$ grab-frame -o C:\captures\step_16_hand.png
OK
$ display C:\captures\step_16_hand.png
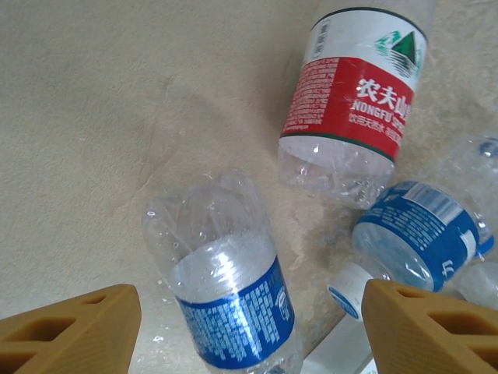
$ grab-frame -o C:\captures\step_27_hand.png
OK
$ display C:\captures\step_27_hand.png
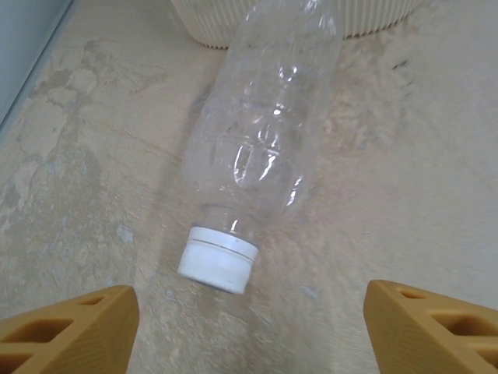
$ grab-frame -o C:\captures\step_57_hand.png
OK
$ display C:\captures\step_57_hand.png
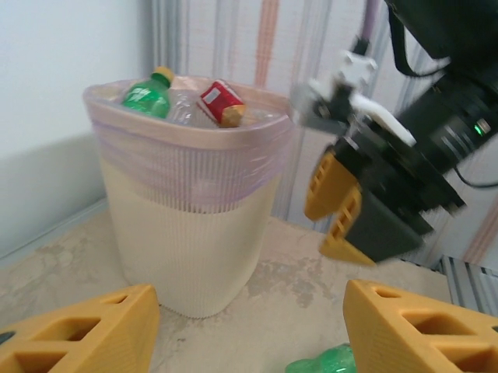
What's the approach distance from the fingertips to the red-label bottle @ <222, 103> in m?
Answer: 0.410
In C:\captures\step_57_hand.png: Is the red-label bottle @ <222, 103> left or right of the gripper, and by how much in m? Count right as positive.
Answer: -0.041
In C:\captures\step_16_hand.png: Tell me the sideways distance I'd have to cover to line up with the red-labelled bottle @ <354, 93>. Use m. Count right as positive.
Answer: +0.048
